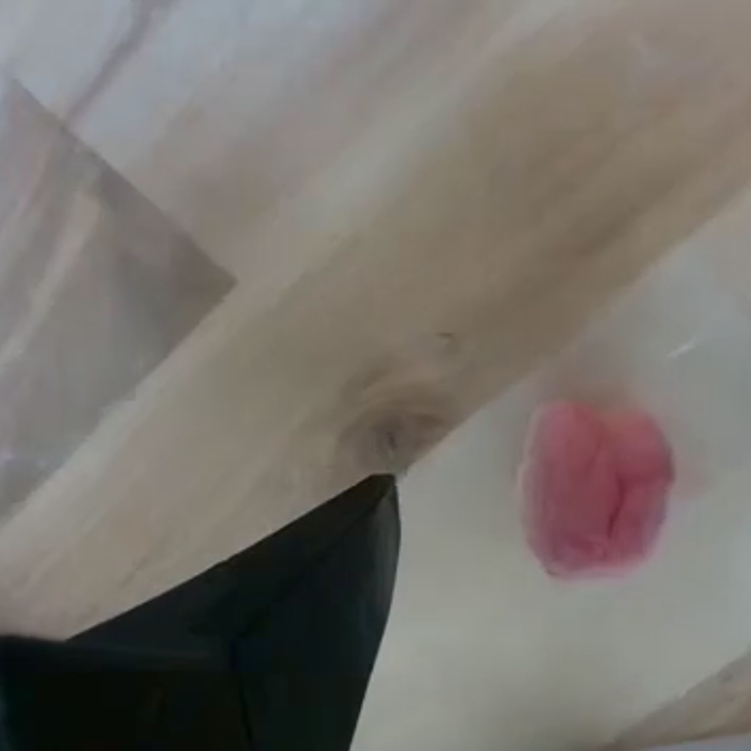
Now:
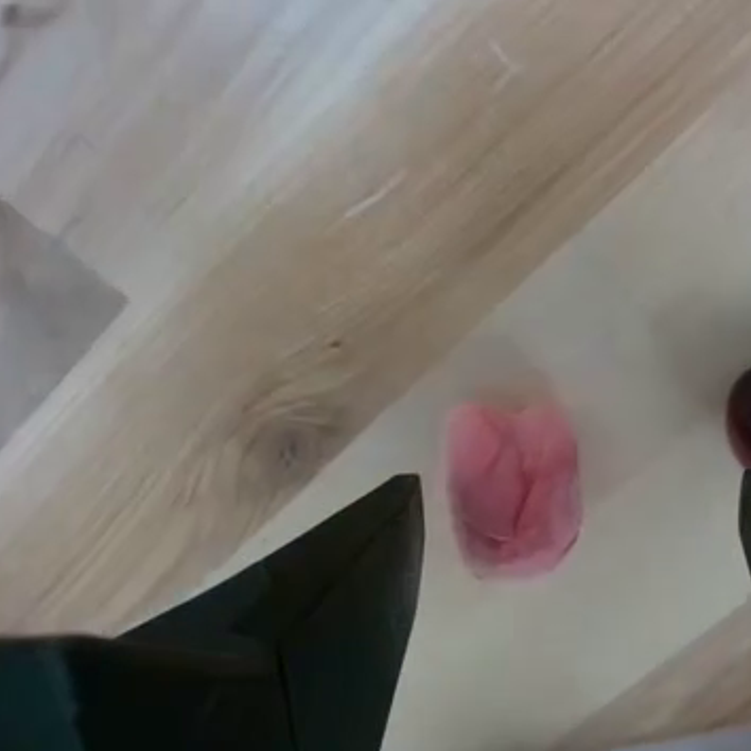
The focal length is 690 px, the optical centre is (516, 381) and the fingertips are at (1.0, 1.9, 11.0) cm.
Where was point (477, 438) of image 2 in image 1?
[572, 438]
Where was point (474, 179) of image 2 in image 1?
[596, 176]
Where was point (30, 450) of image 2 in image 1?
[123, 433]
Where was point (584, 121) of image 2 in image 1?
[715, 121]
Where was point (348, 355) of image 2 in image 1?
[457, 347]
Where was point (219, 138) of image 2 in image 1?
[346, 123]
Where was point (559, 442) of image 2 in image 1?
[654, 444]
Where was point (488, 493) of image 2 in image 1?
[583, 493]
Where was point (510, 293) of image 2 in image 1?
[622, 292]
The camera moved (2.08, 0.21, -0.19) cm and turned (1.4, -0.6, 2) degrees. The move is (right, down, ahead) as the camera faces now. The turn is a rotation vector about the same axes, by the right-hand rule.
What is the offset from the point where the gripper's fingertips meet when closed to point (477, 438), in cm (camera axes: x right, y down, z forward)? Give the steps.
In image 1: (572, 438)
Lens distortion: small
Corrected for the turn = (572, 438) rotated by (-1.4, 0.6, -2) degrees = (582, 453)
Shift in x = 582 - 477 = 105 px
Pixels from centre = 582 - 516 = 66 px
Depth = (focal length * move right - pixels from centre * move ahead) / shift = (690 * 2.08 - 66 * (-0.19)) / 105 = (1435.2 - (-12.54)) / 105 = 1447.74 / 105 = 13.8 cm
Right of the camera = (x - centre x) * depth / focal length = (477 - 516) * 13.8 / 690 = -0.8 cm
Down from the camera = (y - centre y) * depth / focal length = (438 - 381) * 13.8 / 690 = 1.1 cm
Offset = (right, down, depth) - fingertips = (-0.8, 1.1, 13.8) - (1.0, 1.9, 11.0) = (-1.8, -0.8, 2.8) cm
Is that point where the fingertips would close? no
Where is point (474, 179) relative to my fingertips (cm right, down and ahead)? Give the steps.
In image 1: (596, 176)
Lens distortion: small
Corrected for the turn = (596, 176) rotated by (-1.4, 0.6, -2) degrees = (596, 191)
Shift in x = 596 - 474 = 122 px
Pixels from centre = 596 - 516 = 80 px
Depth = (focal length * move right - pixels from centre * move ahead) / shift = (690 * 2.08 - 80 * (-0.19)) / 122 = (1435.2 - (-15.2)) / 122 = 1450.4 / 122 = 11.9 cm
Right of the camera = (x - centre x) * depth / focal length = (474 - 516) * 11.9 / 690 = -0.7 cm
Down from the camera = (y - centre y) * depth / focal length = (179 - 381) * 11.9 / 690 = -3.5 cm
Offset = (right, down, depth) - fingertips = (-0.7, -3.5, 11.9) - (1.0, 1.9, 11.0) = (-1.7, -5.4, 0.9) cm
Is that point where the fingertips would close? no
